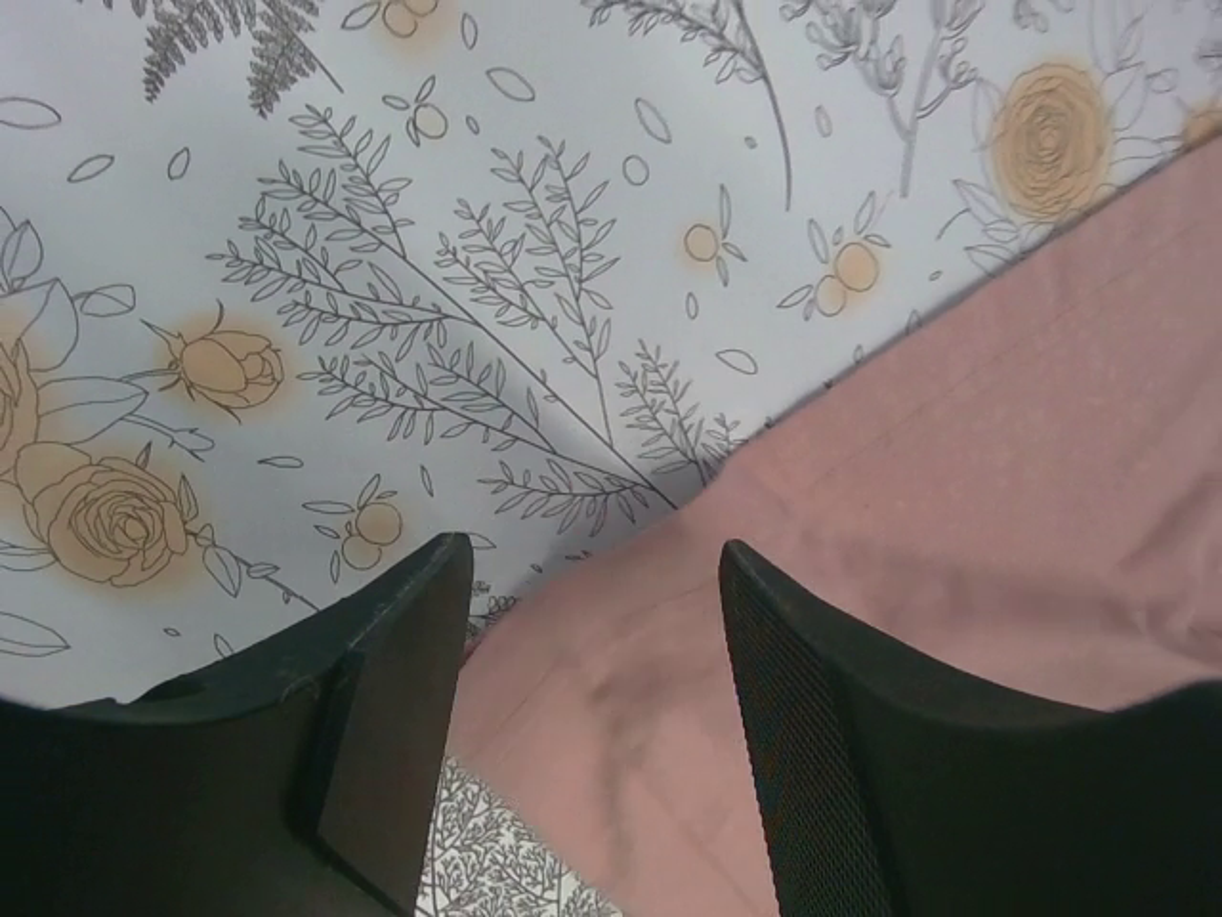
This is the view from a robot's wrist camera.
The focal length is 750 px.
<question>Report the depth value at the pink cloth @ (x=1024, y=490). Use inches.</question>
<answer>Approx. 8.4 inches</answer>
